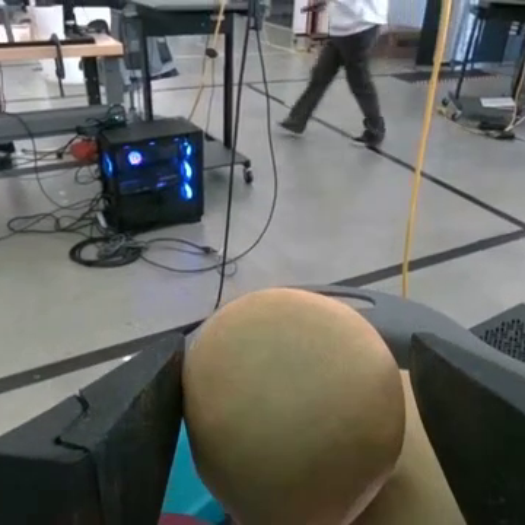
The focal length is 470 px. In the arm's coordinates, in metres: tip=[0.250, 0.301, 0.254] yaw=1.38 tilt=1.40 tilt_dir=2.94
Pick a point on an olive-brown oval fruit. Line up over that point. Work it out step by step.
Olive-brown oval fruit: pixel (292, 401)
Spot straight below the gripper: (295, 349)
Gap right in the picture ≈ -0.003 m
Gap up in the picture ≈ -0.023 m
Picture right, in the arm's axes = (cos(yaw), sin(yaw)) = (cos(1.38), sin(1.38)) = (0.190, 0.982)
Picture up, in the arm's axes = (-sin(yaw), cos(yaw)) = (-0.982, 0.190)
Move = gap right * picture right + gap up * picture up = -0.003 * (0.190, 0.982) + (-0.023) * (-0.982, 0.190) = (0.022, -0.007) m
Target = tip + move = (0.250, 0.301) + (0.022, -0.007) = (0.272, 0.294) m
Distance to move = sqrt(0.022^2 + (-0.007)^2) = 0.023 m
Lined up already (within 0.02 m)? 0.023 >= 0.02, so no
